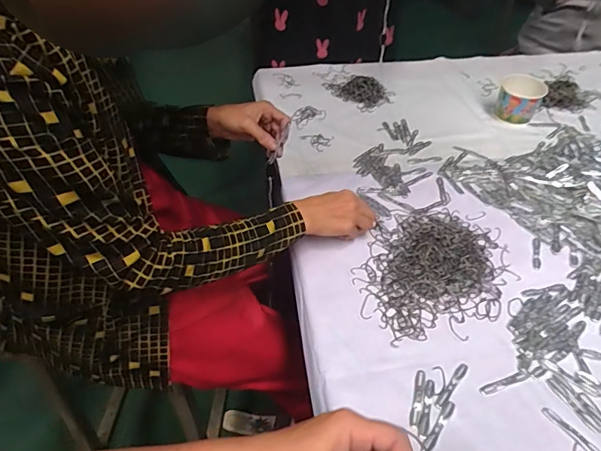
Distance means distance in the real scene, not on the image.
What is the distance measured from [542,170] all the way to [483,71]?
44.1 centimetres

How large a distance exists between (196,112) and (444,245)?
17.03 inches

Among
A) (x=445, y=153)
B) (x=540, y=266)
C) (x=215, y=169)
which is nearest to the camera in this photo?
(x=540, y=266)

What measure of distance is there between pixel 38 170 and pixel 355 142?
1.998 ft

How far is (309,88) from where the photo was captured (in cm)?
105.7

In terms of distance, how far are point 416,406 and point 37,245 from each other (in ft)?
1.595

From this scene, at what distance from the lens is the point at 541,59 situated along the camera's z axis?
3.881ft

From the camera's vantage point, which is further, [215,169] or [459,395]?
[215,169]

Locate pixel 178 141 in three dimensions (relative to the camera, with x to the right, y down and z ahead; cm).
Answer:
(-20.0, -13.7, 71.6)

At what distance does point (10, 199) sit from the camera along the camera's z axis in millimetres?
419

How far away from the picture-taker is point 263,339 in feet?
2.319

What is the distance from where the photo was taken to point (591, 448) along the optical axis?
1.554 ft

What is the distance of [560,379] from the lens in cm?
52.9

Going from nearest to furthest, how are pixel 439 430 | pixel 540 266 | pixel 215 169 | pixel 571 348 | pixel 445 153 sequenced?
pixel 439 430 → pixel 571 348 → pixel 540 266 → pixel 445 153 → pixel 215 169

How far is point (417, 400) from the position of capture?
0.509m

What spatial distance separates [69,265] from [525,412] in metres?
0.578

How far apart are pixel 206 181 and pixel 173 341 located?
3.578 ft

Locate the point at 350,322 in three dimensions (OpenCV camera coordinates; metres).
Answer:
(0.067, 0.129, 0.583)

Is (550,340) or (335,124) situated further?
(335,124)

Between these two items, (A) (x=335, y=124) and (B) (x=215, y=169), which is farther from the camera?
(B) (x=215, y=169)

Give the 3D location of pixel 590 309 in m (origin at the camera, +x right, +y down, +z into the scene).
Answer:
(0.400, 0.116, 0.605)

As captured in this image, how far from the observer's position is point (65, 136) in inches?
15.97

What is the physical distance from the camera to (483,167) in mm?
826
